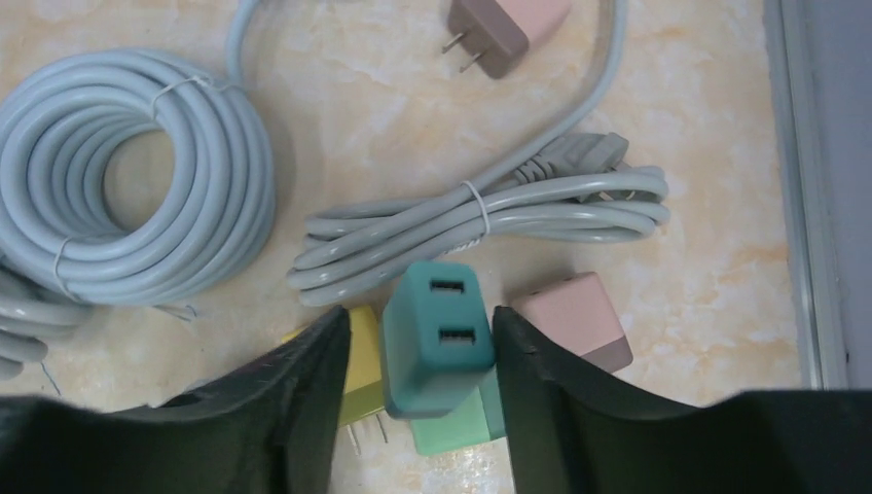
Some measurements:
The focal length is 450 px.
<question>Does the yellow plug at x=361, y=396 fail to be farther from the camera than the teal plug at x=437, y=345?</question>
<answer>no</answer>
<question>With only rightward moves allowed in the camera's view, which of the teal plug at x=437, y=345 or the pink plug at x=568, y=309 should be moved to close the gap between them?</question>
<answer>the teal plug</answer>
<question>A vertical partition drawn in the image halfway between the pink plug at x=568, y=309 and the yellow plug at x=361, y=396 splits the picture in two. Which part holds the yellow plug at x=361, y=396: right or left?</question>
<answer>left</answer>
